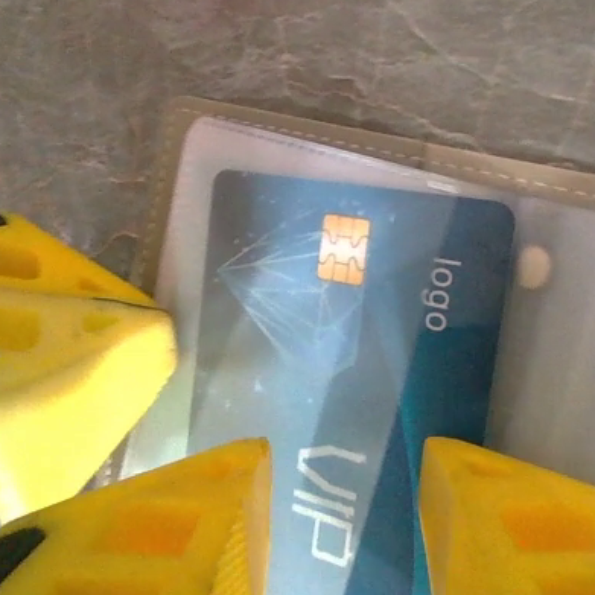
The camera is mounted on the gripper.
* **gap fingertips the blue credit card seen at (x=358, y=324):** 2.3 centimeters.
